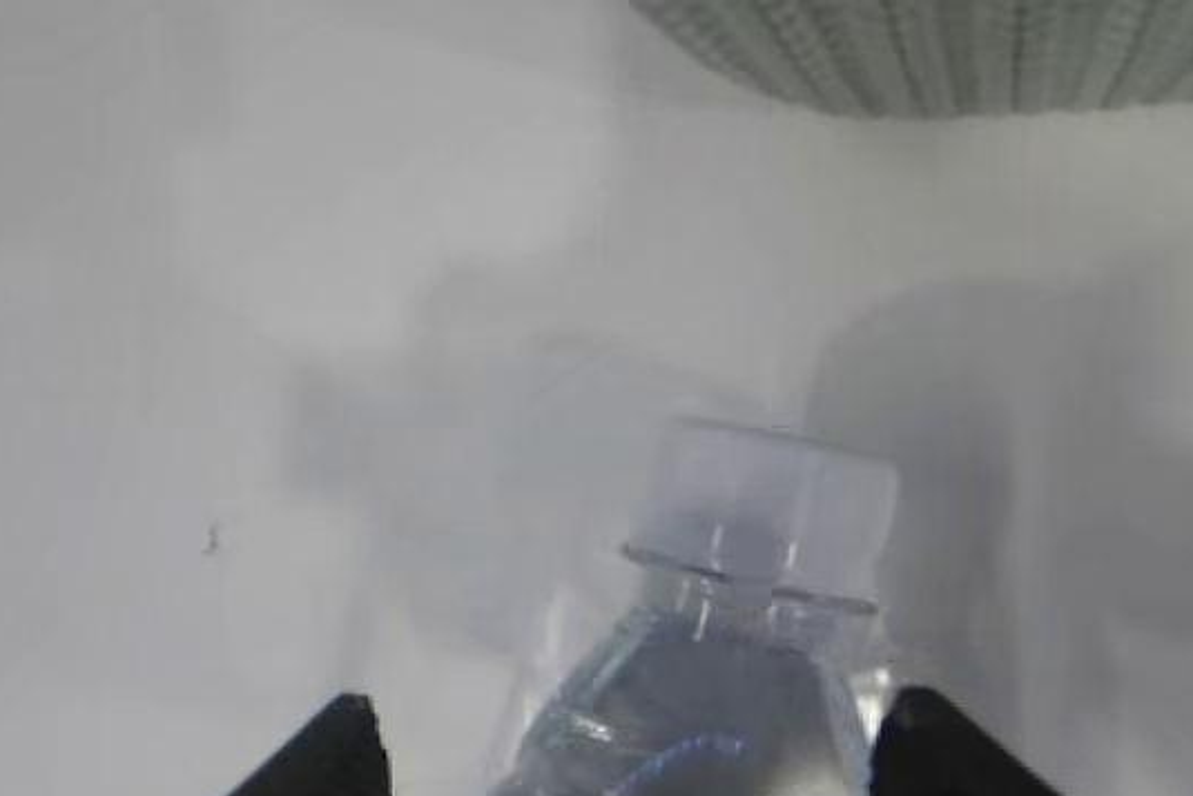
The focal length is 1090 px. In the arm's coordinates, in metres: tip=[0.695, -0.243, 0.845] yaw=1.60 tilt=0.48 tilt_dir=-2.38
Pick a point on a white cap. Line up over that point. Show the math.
White cap: pixel (774, 511)
Spot straight below the gripper: (714, 641)
Gap right in the image ≈ 0.008 m
Gap up in the image ≈ 0.019 m
Image right, in the arm's axes = (cos(yaw), sin(yaw)) = (cos(1.60), sin(1.60)) = (-0.029, 1.000)
Image up, in the arm's axes = (-sin(yaw), cos(yaw)) = (-1.000, -0.029)
Move = gap right × image right + gap up × image up = 0.008 × (-0.029, 1.000) + 0.019 × (-1.000, -0.029) = (-0.019, 0.007) m
Target = tip + move = (0.695, -0.243) + (-0.019, 0.007) = (0.676, -0.236) m
Distance to move = √((-0.019)² + 0.007²) = 0.02025 m
Lined up before moving (within 0.02 m)? 0.02025 ≥ 0.02, so no
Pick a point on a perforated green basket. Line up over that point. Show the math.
Perforated green basket: pixel (888, 76)
Spot straight below the gripper: (714, 641)
Gap right in the image ≈ 0.025 m
Gap up in the image ≈ 0.075 m
Image right, in the arm's axes = (cos(yaw), sin(yaw)) = (cos(1.60), sin(1.60)) = (-0.029, 1.000)
Image up, in the arm's axes = (-sin(yaw), cos(yaw)) = (-1.000, -0.029)
Move = gap right × image right + gap up × image up = 0.025 × (-0.029, 1.000) + 0.075 × (-1.000, -0.029) = (-0.076, 0.023) m
Target = tip + move = (0.695, -0.243) + (-0.076, 0.023) = (0.619, -0.220) m
Distance to move = √((-0.076)² + 0.023²) = 0.079 m
Lined up before moving (within 0.02 m)? 0.079 ≥ 0.02, so no
